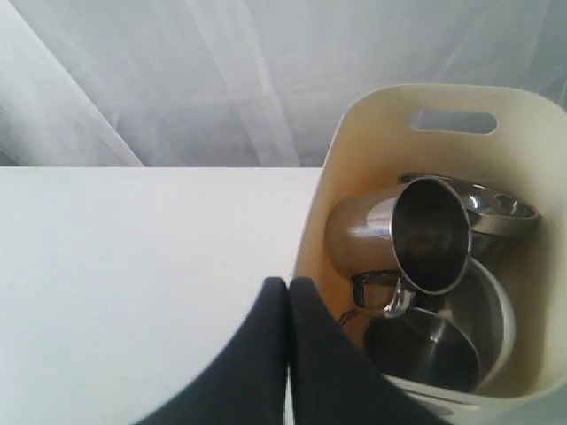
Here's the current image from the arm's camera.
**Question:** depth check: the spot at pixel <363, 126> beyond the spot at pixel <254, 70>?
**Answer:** No.

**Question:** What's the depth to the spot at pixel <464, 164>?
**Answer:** 42.7 cm.

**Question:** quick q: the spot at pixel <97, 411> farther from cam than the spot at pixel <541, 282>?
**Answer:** Yes.

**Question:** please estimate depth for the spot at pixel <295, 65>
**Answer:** 49.7 cm.

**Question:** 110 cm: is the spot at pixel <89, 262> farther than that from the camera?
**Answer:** No.

